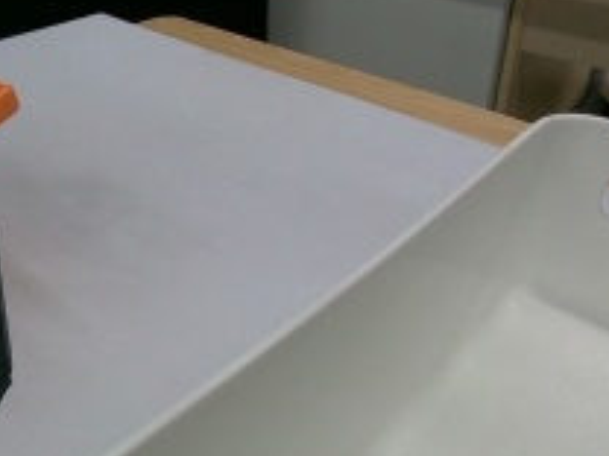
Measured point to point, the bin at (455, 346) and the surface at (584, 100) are 76.5 in apart.
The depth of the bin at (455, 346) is 10.8 in.
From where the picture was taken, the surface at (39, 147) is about 17.4 in away.
